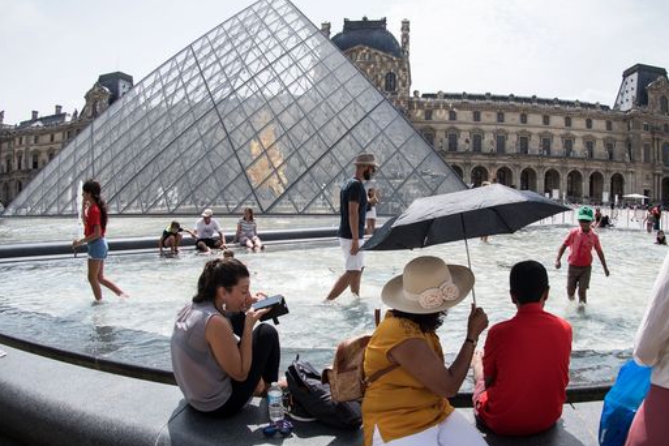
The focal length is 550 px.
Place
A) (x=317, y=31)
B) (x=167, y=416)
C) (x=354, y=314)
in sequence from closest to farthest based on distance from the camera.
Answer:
(x=167, y=416) → (x=354, y=314) → (x=317, y=31)

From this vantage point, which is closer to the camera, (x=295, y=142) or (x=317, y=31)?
(x=295, y=142)

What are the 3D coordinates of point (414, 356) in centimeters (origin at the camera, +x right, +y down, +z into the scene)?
(25, 42, 173)

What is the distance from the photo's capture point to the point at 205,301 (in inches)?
84.2

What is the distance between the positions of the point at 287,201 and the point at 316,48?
6431mm

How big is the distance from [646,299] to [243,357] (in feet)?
14.8

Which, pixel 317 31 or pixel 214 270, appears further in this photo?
pixel 317 31

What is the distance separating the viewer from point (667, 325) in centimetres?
138

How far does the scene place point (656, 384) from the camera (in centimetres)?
143

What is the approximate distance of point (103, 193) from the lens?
1584 cm

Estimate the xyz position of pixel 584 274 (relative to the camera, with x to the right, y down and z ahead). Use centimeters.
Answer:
(218, 45, 473)

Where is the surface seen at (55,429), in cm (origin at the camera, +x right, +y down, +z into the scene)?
(-108, 80, 214)

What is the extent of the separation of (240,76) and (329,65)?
2.88m

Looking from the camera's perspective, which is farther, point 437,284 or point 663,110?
point 663,110

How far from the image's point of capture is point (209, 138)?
52.5 ft

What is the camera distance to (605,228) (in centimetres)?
1781

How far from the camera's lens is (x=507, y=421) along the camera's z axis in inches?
75.2

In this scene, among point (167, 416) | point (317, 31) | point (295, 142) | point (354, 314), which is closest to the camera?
point (167, 416)

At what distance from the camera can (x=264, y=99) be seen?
16.8 meters

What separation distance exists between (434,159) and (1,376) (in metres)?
13.6

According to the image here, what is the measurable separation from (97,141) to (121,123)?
39.3 inches

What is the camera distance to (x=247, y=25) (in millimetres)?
20117

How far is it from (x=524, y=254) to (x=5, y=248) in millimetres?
7775
